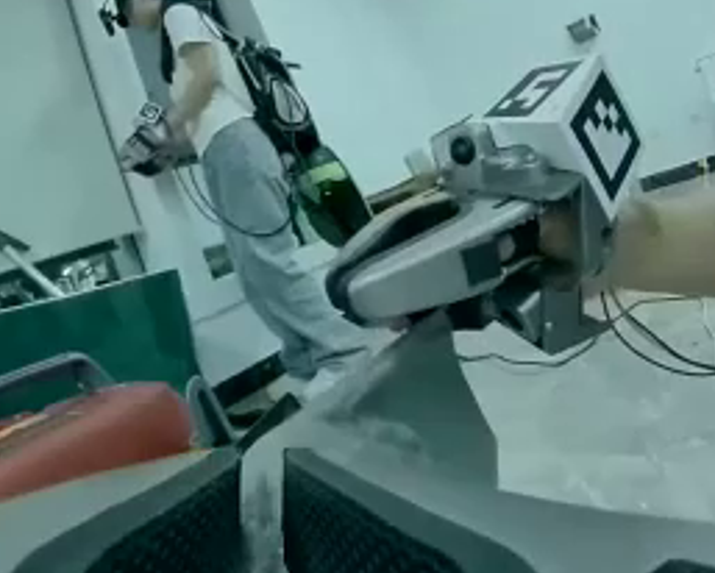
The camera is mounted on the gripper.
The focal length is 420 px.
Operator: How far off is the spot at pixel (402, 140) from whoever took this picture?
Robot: Roughly 2.511 m.
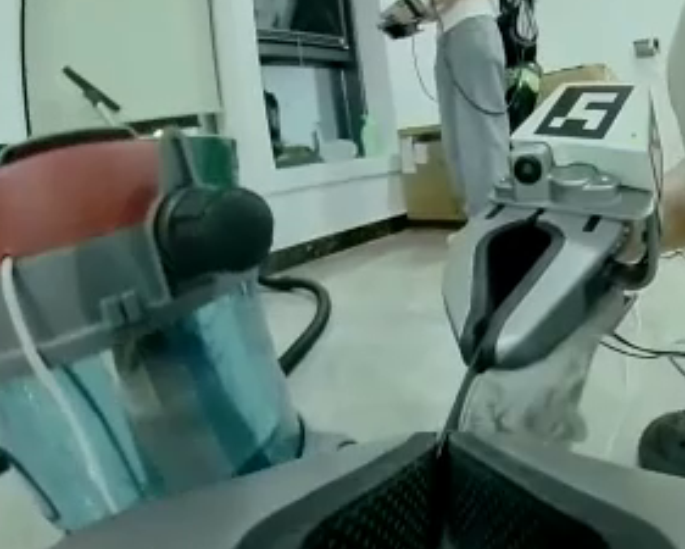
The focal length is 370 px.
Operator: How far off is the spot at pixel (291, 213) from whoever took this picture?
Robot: Roughly 1.663 m.
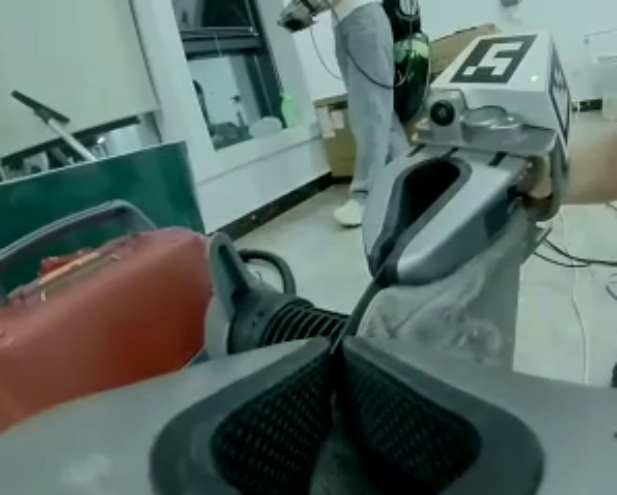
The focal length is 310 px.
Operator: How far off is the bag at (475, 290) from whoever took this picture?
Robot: Roughly 0.143 m.
